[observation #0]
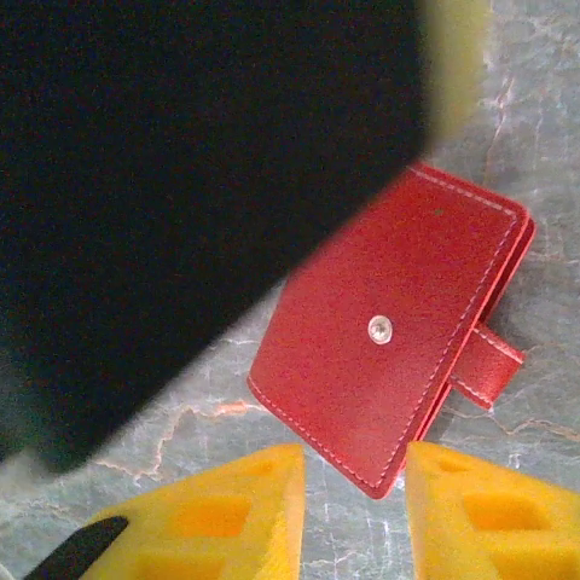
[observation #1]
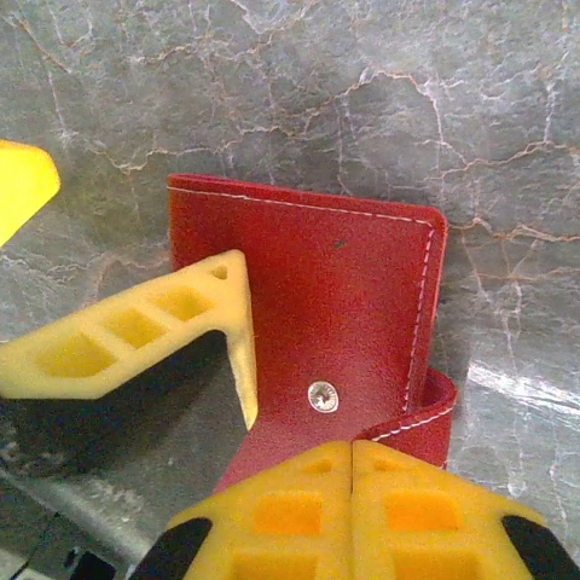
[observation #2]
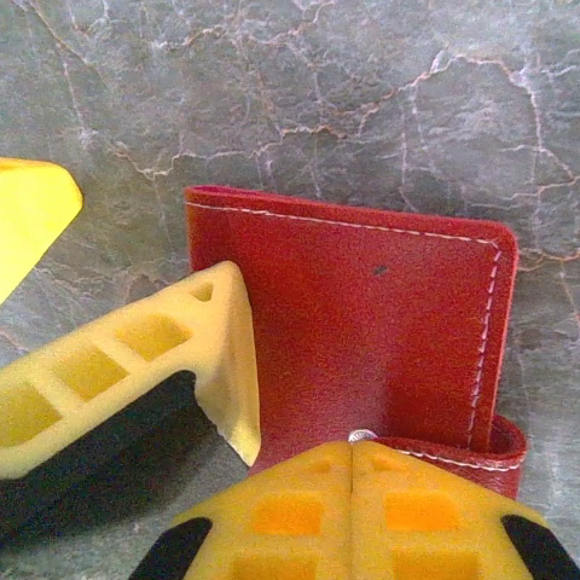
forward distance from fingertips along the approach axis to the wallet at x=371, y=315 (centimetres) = 2.0
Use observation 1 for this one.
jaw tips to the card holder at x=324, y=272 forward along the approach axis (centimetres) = 3.9
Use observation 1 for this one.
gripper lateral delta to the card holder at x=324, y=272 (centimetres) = left by 0.7
